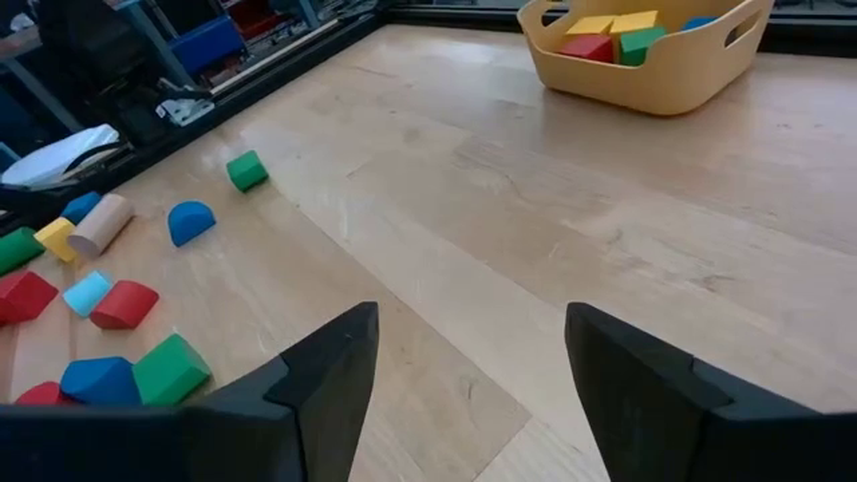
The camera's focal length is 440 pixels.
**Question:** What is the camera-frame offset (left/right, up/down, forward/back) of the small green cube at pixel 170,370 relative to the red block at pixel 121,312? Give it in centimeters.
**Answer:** right 7.6cm, down 2.0cm, back 6.9cm

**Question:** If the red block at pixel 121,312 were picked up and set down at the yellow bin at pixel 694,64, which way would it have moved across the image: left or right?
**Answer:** right

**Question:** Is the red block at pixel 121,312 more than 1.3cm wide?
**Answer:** yes

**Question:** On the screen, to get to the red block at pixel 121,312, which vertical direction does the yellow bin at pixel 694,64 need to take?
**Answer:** down

